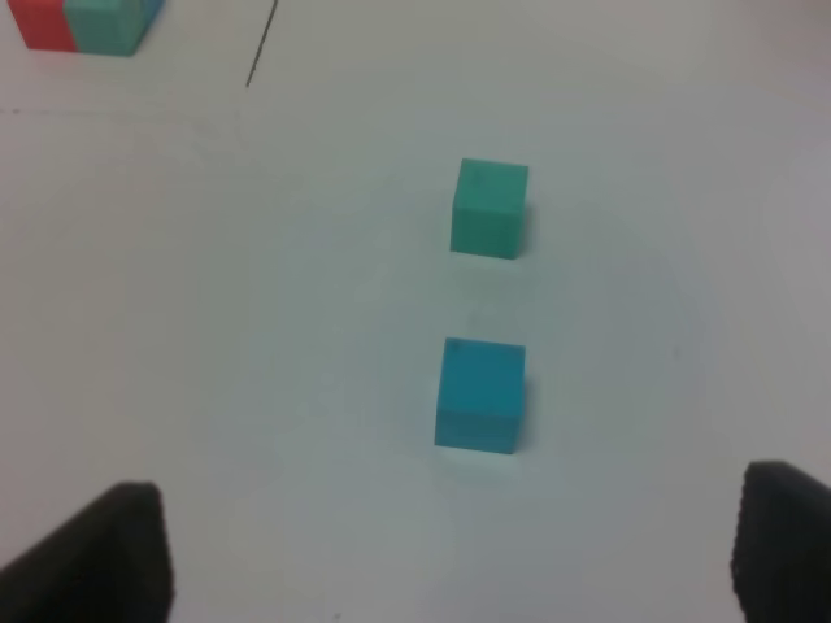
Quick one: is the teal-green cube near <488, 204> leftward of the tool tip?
No
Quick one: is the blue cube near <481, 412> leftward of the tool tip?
No
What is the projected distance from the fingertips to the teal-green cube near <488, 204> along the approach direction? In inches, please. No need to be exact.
14 in or so.
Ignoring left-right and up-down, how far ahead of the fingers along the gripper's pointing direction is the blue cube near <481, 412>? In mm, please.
232 mm more.
